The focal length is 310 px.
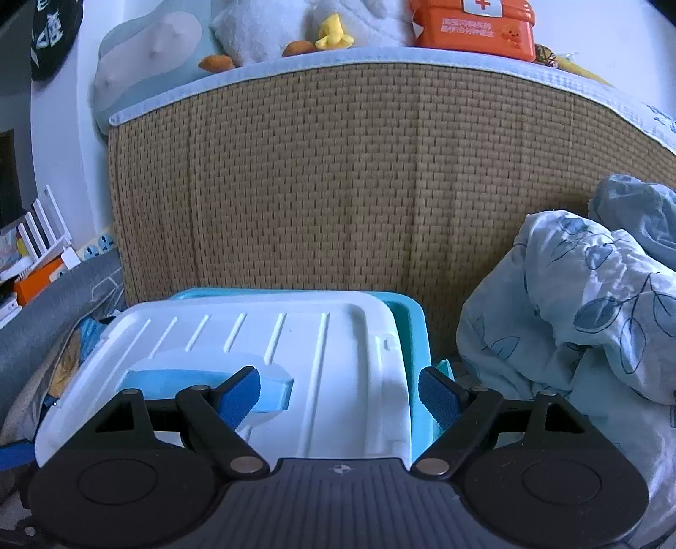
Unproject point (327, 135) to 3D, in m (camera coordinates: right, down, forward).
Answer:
(-0.015, -0.217, 0.375)

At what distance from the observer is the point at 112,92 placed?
38.5 centimetres

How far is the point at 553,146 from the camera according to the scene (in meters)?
0.331

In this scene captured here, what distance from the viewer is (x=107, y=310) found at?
0.430 metres

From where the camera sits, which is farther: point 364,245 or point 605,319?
point 364,245

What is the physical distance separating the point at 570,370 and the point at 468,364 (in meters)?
0.134

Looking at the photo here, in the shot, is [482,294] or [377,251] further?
[377,251]

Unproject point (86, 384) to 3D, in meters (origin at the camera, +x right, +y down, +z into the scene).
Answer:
(-0.171, 0.057, 0.157)

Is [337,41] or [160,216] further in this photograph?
[160,216]

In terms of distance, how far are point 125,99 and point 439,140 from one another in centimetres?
55.8

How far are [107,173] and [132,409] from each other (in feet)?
2.366

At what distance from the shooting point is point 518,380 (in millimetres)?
286

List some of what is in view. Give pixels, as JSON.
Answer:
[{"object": "orange first-aid case", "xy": [472, 23]}, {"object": "handle", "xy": [165, 382]}, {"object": "lid", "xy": [262, 350]}]

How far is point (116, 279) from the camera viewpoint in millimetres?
468

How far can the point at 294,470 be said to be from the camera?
5.5 centimetres

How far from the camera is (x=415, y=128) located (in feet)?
1.167

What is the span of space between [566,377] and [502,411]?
0.217 meters

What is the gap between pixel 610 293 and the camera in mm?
161
